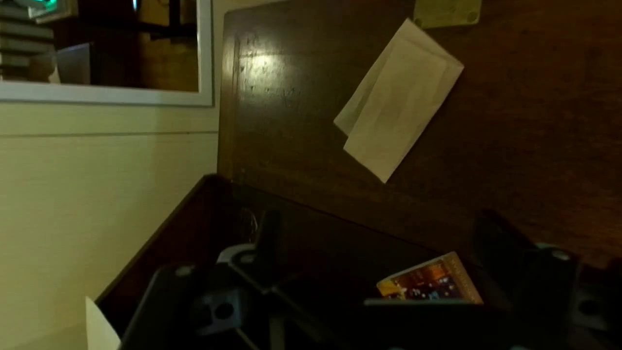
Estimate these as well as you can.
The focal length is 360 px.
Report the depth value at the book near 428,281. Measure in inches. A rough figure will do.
16 in
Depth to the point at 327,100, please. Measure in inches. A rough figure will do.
21 in
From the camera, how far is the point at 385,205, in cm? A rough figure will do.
48 cm
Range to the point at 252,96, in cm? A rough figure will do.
65 cm
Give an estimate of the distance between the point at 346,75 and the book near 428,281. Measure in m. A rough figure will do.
0.29 m
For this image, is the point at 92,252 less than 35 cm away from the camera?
nope
